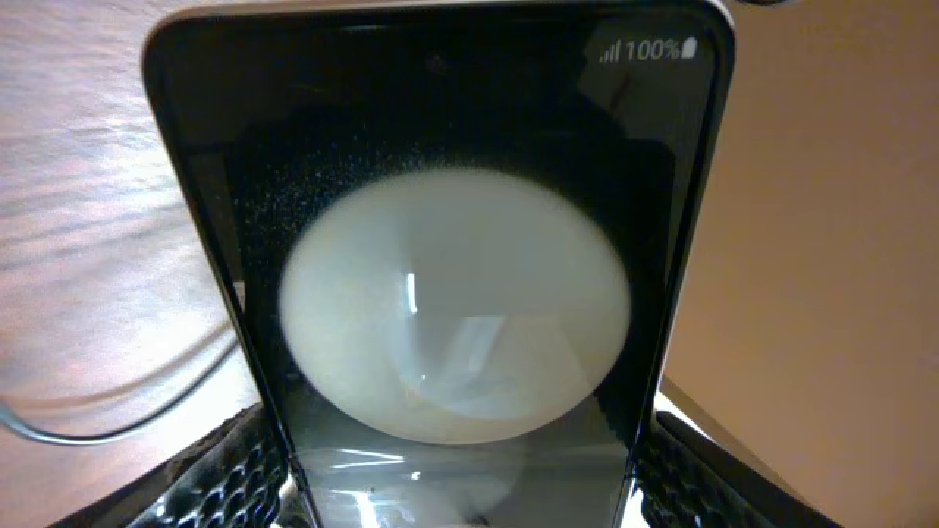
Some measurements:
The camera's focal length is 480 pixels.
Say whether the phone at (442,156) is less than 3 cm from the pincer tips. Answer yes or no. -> no
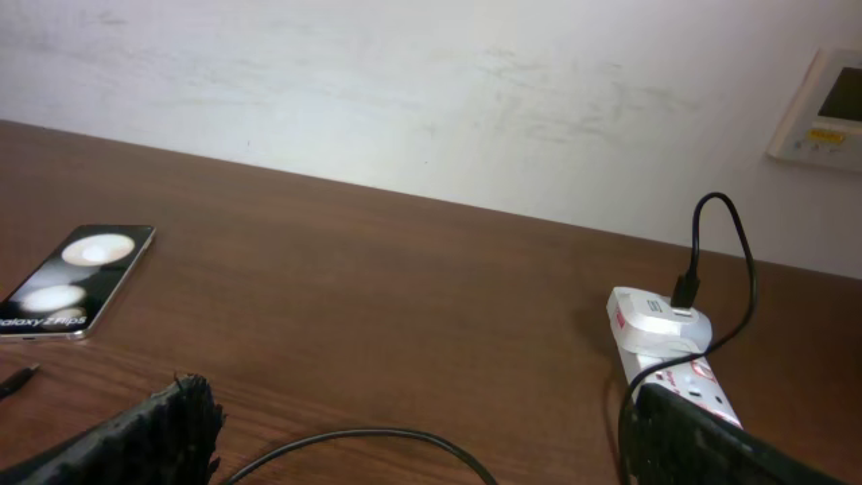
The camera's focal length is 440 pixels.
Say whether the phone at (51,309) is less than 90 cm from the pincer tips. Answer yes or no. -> yes
